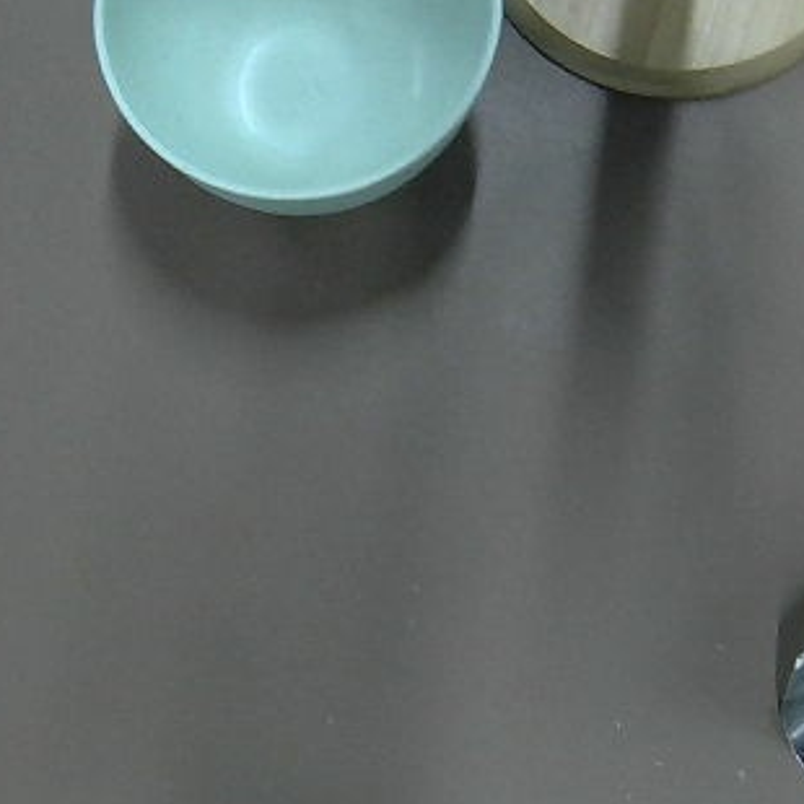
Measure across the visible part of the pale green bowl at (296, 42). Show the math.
True size ≈ 12.8 cm
Edge pixels: (99, 54), (491, 54)
Apparent size = 491 - 99 = 392 px
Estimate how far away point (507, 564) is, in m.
0.418
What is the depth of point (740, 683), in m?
0.408
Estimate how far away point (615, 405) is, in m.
0.424
